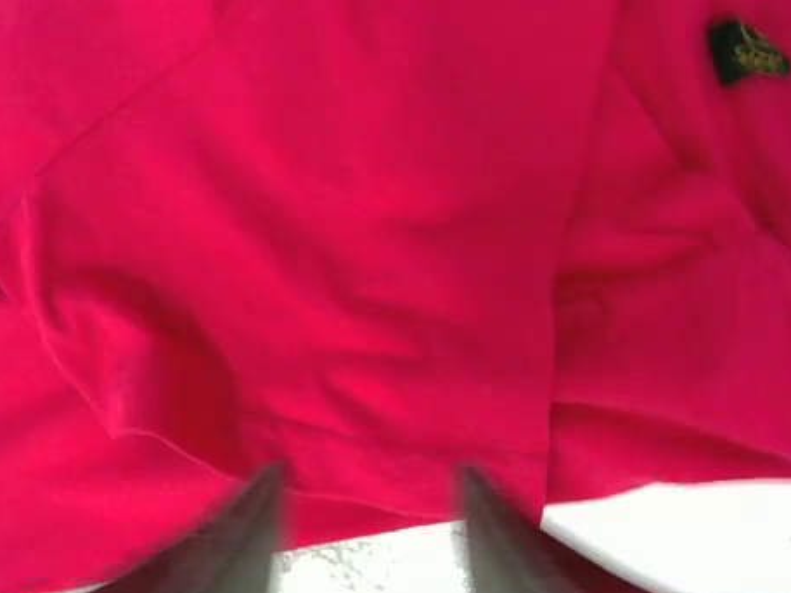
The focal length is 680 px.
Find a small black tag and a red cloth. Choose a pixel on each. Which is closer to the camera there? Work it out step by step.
Small black tag: at (745, 54), depth ≈ 16.0 cm
Red cloth: at (175, 229), depth ≈ 19.6 cm
Compare the depths: 16.0 < 19.6
Answer: small black tag
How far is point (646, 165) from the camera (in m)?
0.172
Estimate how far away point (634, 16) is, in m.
0.164
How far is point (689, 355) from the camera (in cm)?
16.8
